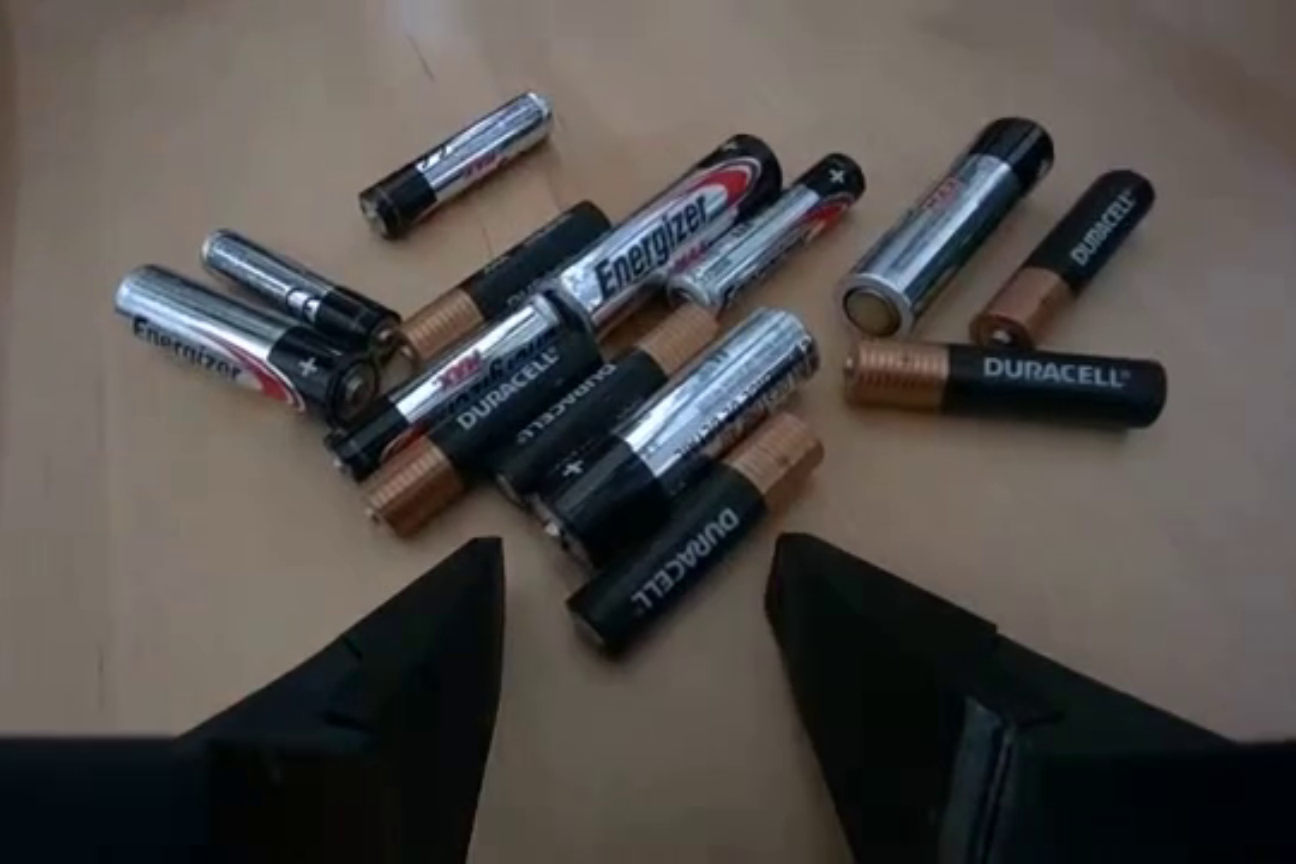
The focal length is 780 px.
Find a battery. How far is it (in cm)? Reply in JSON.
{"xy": [894, 286], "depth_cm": 11.8}
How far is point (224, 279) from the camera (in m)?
0.140
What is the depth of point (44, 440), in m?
0.129
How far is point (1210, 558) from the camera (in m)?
0.102
